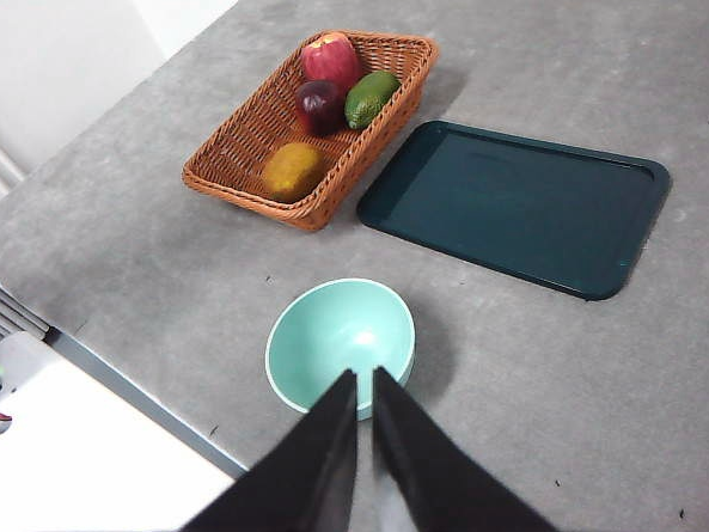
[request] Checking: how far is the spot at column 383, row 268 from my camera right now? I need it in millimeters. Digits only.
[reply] 516
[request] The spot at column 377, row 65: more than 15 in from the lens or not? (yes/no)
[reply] Yes.
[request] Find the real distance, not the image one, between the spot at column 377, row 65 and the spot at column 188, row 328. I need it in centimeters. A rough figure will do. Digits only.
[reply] 39
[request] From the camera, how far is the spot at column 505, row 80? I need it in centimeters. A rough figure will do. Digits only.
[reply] 64
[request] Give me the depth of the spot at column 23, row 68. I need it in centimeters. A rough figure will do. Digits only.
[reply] 133
